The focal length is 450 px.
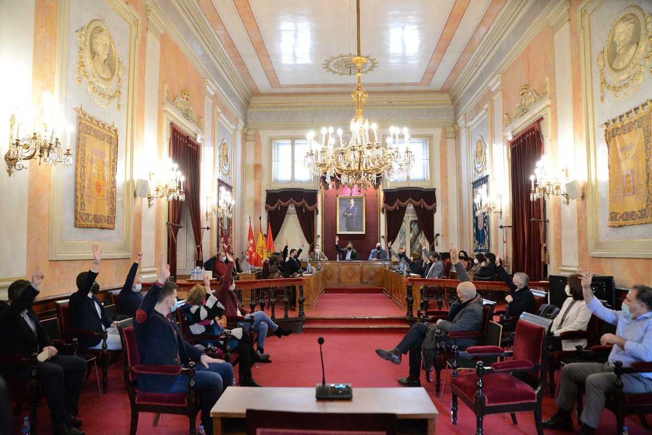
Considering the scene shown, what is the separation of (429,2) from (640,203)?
603 centimetres

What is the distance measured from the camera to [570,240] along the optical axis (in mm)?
7395

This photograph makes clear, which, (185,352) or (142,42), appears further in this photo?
(142,42)

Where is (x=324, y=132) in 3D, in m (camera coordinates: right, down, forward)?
(-0.03, -1.57, 8.35)

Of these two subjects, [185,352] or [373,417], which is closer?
[373,417]

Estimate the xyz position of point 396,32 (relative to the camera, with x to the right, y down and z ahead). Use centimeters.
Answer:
(170, -442, 1084)

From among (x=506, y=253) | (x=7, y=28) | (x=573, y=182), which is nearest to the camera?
(x=7, y=28)

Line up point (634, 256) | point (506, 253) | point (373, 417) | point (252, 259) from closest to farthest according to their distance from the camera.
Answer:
point (373, 417)
point (634, 256)
point (506, 253)
point (252, 259)

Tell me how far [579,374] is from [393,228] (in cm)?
1141

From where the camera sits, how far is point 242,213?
48.7 ft

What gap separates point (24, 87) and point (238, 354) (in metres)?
3.63

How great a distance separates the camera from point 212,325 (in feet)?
15.9

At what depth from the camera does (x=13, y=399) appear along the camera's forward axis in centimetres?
356

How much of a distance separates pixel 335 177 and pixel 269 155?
6.96 metres

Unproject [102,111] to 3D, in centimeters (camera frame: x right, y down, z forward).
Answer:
(-317, -151, 641)

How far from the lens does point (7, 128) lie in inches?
177

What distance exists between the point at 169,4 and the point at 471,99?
844cm

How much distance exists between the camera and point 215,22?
10242 mm

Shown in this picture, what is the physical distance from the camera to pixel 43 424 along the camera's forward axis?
3896 mm

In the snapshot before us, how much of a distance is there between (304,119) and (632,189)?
11227 mm

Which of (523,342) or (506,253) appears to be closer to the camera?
(523,342)

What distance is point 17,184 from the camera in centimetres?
468

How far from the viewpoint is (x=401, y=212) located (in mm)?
15094
